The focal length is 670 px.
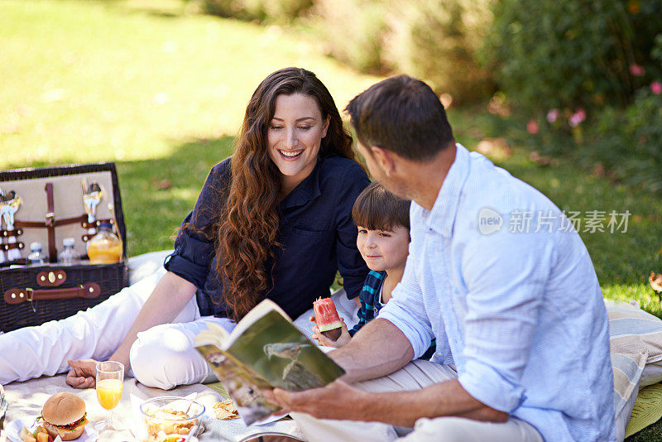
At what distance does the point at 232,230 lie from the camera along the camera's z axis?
11.3ft

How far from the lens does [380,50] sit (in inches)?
468

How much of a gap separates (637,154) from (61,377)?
236 inches

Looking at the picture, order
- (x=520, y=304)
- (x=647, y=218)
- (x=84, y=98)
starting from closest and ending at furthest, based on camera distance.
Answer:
(x=520, y=304) < (x=647, y=218) < (x=84, y=98)

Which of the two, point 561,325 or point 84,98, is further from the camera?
point 84,98

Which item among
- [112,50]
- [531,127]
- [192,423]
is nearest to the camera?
[192,423]

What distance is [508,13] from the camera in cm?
845

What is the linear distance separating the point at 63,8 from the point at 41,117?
6.86 meters

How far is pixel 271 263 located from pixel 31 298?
153 centimetres

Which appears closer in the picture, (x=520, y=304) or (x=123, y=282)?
(x=520, y=304)

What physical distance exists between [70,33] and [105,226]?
10.1m

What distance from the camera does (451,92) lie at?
10578mm

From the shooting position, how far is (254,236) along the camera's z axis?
11.2ft

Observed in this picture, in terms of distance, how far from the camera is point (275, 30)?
14383mm

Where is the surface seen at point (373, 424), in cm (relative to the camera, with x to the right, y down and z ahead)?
(16, 76, 251)

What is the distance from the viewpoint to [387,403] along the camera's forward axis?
222 centimetres

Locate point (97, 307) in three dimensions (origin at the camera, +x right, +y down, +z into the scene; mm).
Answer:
(-1312, 485, 3781)

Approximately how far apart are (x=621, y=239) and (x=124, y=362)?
4.03 meters

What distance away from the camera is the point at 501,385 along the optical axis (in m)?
2.10

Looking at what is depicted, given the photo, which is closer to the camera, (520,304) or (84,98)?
(520,304)

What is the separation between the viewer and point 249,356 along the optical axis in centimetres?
218

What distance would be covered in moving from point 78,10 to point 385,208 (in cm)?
1414

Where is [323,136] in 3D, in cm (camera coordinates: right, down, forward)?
(-4, -44, 352)
